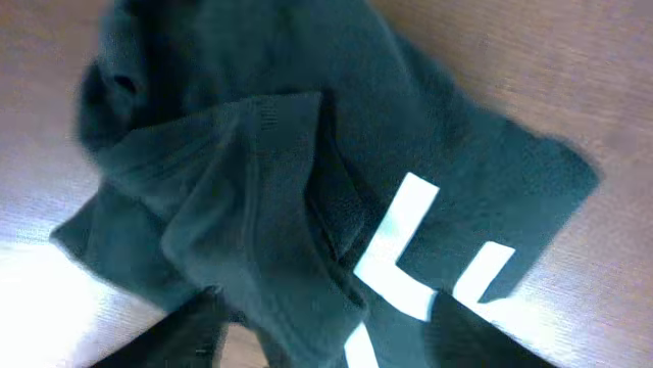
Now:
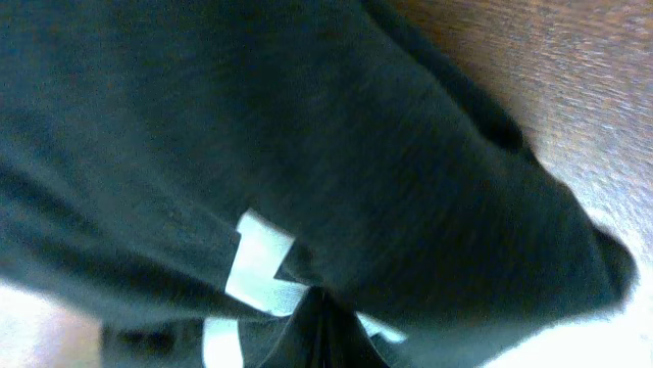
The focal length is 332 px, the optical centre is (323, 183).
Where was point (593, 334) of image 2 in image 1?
hidden
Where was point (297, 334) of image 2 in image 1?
on the gripper
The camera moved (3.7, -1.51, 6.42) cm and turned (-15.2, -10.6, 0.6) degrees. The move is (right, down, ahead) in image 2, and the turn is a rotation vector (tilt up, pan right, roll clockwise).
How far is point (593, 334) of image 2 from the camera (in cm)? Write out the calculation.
Match in image 1: hidden, so can't triangulate
Depth by eye: about 13.4 cm
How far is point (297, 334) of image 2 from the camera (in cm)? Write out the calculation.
Match in image 1: it moves with the camera, so can't triangulate
Depth by eye: about 6.5 cm
